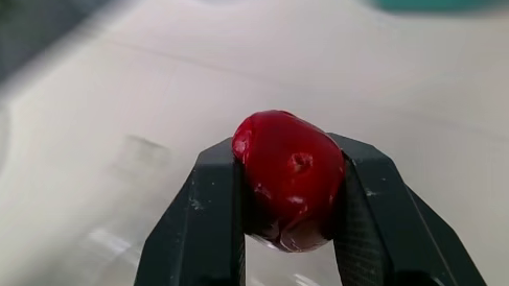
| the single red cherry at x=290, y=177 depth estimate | 7.3 centimeters. |
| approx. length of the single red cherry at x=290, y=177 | 2.8 centimeters. |
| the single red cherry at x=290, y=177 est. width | 1.8 centimeters. |
